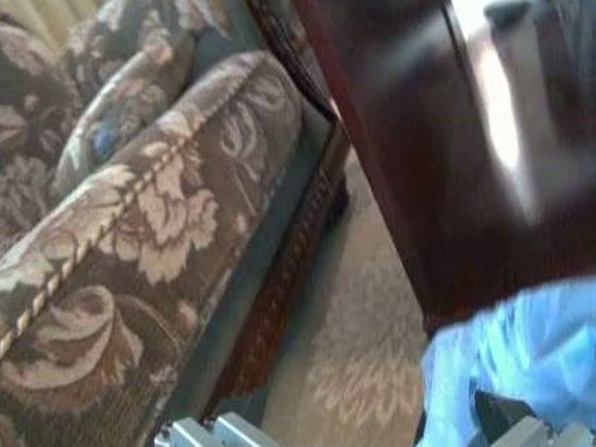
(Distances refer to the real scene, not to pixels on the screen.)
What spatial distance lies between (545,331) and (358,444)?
0.47 meters

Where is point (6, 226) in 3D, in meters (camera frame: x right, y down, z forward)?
(-0.657, 0.008, 1.102)

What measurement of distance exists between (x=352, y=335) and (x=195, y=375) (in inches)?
13.30

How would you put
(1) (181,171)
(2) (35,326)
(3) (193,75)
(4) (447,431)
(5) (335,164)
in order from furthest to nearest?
(5) (335,164) > (3) (193,75) > (1) (181,171) > (2) (35,326) > (4) (447,431)

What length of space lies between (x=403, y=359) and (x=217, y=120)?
0.48 meters

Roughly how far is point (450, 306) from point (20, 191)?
103.4 cm

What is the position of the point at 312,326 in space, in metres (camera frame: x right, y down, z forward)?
(0.037, 0.180, 1.047)

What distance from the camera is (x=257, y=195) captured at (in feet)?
2.80

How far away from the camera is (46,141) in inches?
50.79

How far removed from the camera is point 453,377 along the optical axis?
1.100 ft

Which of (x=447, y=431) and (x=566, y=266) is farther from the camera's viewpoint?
(x=566, y=266)

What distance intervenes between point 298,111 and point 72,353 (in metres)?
0.69

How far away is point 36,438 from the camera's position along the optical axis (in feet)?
1.57

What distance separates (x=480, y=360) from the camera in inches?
13.76

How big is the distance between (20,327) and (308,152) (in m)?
0.85

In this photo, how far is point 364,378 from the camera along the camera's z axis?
830mm

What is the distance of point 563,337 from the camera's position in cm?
32.3

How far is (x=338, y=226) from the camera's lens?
1.34 metres

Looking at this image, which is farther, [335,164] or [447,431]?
[335,164]

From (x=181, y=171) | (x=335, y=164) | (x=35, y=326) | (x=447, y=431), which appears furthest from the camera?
(x=335, y=164)

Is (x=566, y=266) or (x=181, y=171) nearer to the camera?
(x=566, y=266)

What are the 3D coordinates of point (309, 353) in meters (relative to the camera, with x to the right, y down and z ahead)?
(0.028, 0.214, 0.979)

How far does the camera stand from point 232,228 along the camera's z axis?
2.542ft
